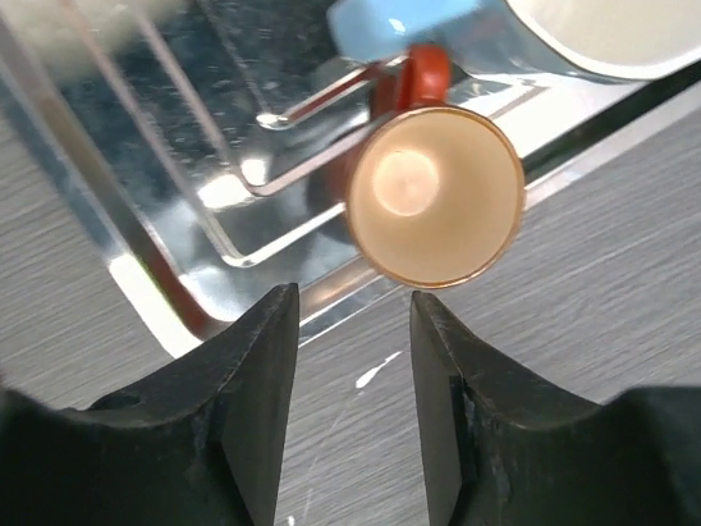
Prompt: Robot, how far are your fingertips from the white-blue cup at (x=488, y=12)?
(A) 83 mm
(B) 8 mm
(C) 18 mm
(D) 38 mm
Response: A

